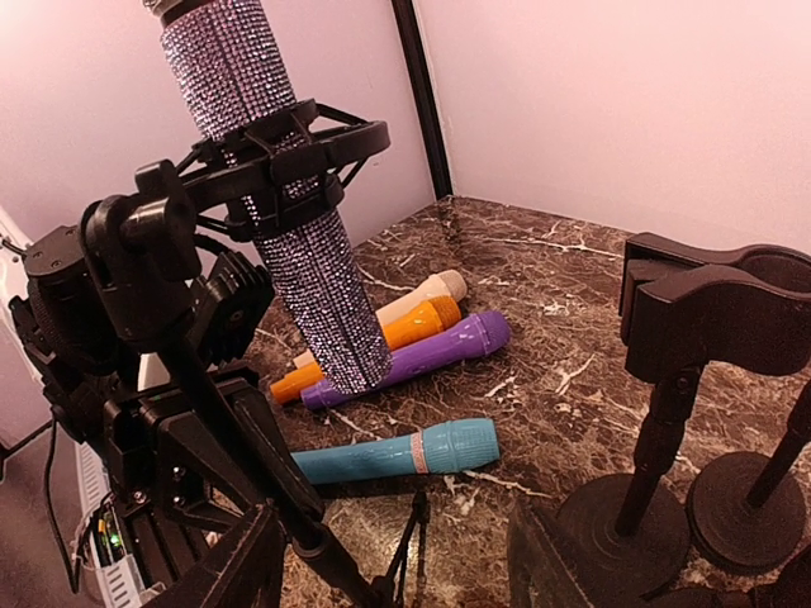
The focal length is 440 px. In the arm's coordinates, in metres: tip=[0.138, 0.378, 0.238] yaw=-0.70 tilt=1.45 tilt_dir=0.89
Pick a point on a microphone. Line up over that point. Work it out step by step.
Microphone: at (479, 335)
Going straight down, the gripper lands: below the image
Error right in the image ≈ 0.051 m
Error up in the image ≈ 0.306 m
Image right, in the arm's axes = (cos(yaw), sin(yaw)) = (cos(-0.70), sin(-0.70)) = (0.765, -0.644)
Image up, in the arm's axes = (-sin(yaw), cos(yaw)) = (0.644, 0.765)
Move = error right × image right + error up × image up = 0.051 × (0.765, -0.644) + 0.306 × (0.644, 0.765) = (0.236, 0.201) m
New position = tip + move = (0.138, 0.378) + (0.236, 0.201) = (0.374, 0.579) m
Length of the move = √(0.236² + 0.201²) = 0.310 m
Lined up to begin with (within 0.02 m)? 0.310 ≥ 0.02, so no
